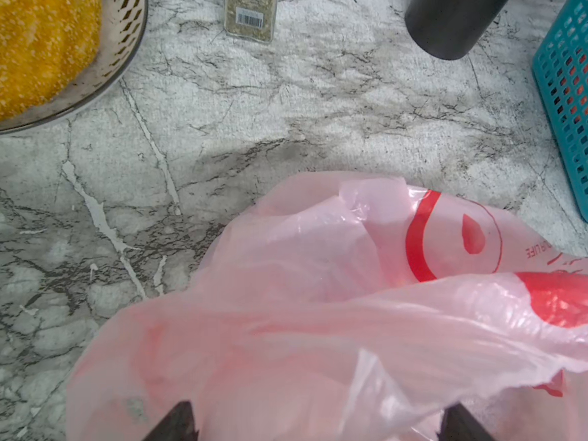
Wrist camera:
Q1. From this vantage point, how far off is the point at (583,26)?
A1. 0.29 meters

Q2. From this vantage point, how far off is the point at (520,204)?
A2. 0.30 meters

Q3. From this vantage point, how far off is the point at (564,32)?
A3. 0.31 meters

Q4. From this vantage point, how far off is the point at (116,23)?
A4. 0.26 meters

Q5. From this vantage point, how far off is the point at (151,67)?
A5. 0.27 meters

